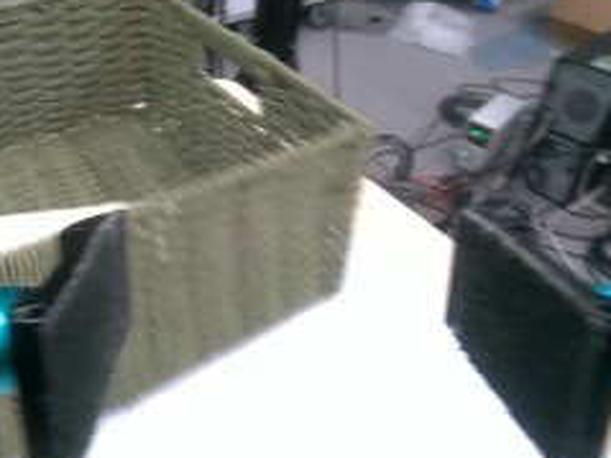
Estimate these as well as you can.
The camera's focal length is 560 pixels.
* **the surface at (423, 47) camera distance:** 2272mm
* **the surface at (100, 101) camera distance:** 452mm
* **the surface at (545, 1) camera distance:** 2743mm
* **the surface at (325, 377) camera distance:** 310mm
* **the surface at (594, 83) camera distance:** 1357mm
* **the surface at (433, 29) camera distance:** 2326mm
